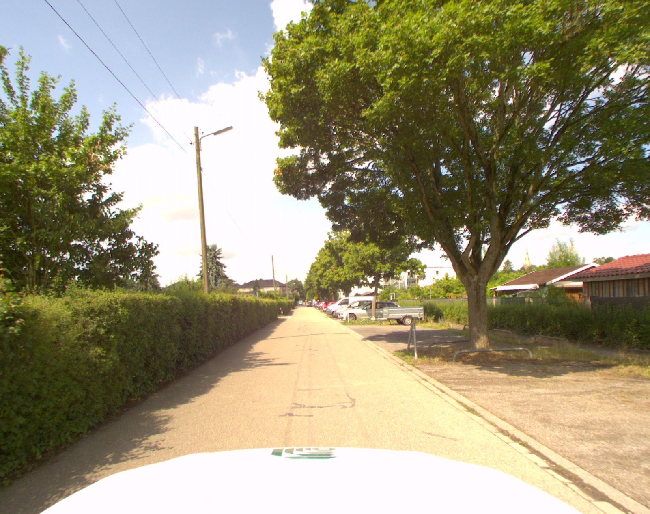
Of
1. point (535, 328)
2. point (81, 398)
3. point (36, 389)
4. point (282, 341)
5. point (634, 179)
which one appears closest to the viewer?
point (36, 389)

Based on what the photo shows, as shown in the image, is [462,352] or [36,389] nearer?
[36,389]

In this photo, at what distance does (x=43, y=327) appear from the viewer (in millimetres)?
3782

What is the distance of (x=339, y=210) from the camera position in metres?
15.5

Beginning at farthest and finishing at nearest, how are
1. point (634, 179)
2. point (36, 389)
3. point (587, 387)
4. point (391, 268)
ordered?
1. point (391, 268)
2. point (634, 179)
3. point (587, 387)
4. point (36, 389)

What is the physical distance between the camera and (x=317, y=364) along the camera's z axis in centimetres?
905

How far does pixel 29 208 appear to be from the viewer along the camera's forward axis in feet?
23.4

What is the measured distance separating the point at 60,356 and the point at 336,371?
17.4ft

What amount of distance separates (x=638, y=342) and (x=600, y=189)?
490 centimetres

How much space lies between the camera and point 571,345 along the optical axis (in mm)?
11416

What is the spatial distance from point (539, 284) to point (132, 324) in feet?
64.8

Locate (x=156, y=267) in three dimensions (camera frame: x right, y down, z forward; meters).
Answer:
(-3.54, 0.23, 7.99)

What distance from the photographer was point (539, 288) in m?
17.8

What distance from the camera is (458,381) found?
719cm

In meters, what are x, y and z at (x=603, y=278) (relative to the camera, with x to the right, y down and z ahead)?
(10.54, 0.90, 15.82)

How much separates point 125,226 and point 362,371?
546cm

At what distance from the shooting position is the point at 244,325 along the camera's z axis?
1611 centimetres

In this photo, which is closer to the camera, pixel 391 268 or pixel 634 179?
pixel 634 179

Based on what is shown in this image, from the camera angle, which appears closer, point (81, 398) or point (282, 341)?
point (81, 398)

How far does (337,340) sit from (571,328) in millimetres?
8015

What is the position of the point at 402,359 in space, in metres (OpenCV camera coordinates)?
(1.89, 2.53, 9.74)

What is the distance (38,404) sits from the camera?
3638 mm

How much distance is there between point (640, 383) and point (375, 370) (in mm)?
4451
